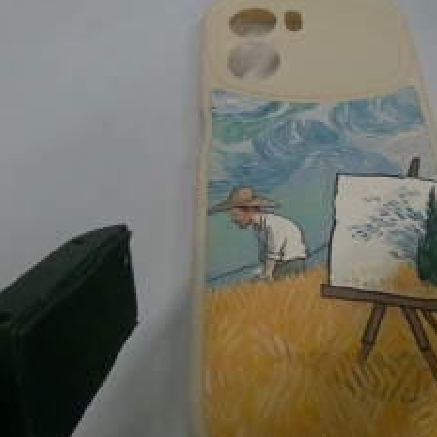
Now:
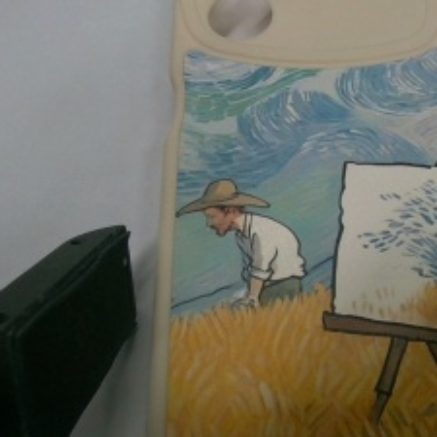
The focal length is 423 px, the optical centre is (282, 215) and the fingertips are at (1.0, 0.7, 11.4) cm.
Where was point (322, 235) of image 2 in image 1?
[320, 227]
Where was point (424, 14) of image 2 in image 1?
[397, 60]
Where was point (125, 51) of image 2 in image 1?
[160, 89]
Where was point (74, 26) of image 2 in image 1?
[119, 69]
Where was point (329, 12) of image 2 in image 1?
[322, 59]
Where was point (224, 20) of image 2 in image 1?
[240, 65]
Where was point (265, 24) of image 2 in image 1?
[273, 68]
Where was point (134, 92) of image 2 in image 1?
[168, 121]
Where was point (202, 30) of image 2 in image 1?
[224, 73]
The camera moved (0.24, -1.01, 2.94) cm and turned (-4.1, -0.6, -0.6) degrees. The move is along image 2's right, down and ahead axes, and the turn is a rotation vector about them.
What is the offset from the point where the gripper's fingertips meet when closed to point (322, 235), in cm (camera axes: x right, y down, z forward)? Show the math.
Match in image 1: (320, 227)
Lens distortion: small
Without the rotation = (320, 227) rotated by (4.1, 0.6, 0.6) degrees = (325, 197)
Parallax in y = 197 - 235 = -38 px
Pixels from centre = 197 - 215 = -18 px
Depth = (focal length * move down - pixels from centre * move ahead) / parallax = (423 * (-1.01) - (-18) * 2.94) / (-38) = (-427.23 - (-52.92)) / (-38) = -374.31 / (-38) = 9.9 cm
Right of the camera = (x - centre x) * depth / focal length = (322 - 282) * 9.9 / 423 = 0.9 cm
Down from the camera = (y - centre y) * depth / focal length = (235 - 215) * 9.9 / 423 = 0.5 cm
Offset = (right, down, depth) - fingertips = (0.9, 0.5, 9.9) - (1.0, 0.7, 11.4) = (-0.1, -0.2, -1.5) cm
Would the fingertips close on that exact spot? yes
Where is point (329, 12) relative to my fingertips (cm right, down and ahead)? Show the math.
Match in image 1: (322, 59)
Lens distortion: small
Without the rotation = (322, 59) rotated by (4.1, 0.6, 0.6) degrees = (330, 24)
Parallax in y = 24 - 12 = 12 px
Pixels from centre = 24 - 215 = -191 px
Depth = (focal length * move down - pixels from centre * move ahead) / parallax = (423 * (-1.01) - (-191) * 2.94) / 12 = (-427.23 - (-561.54)) / 12 = 134.31 / 12 = 11.2 cm
Right of the camera = (x - centre x) * depth / focal length = (329 - 282) * 11.2 / 423 = 1.2 cm
Down from the camera = (y - centre y) * depth / focal length = (12 - 215) * 11.2 / 423 = -5.4 cm
Offset = (right, down, depth) - fingertips = (1.2, -5.4, 11.2) - (1.0, 0.7, 11.4) = (0.2, -6.1, -0.2) cm
Would the fingertips close on that exact spot? no
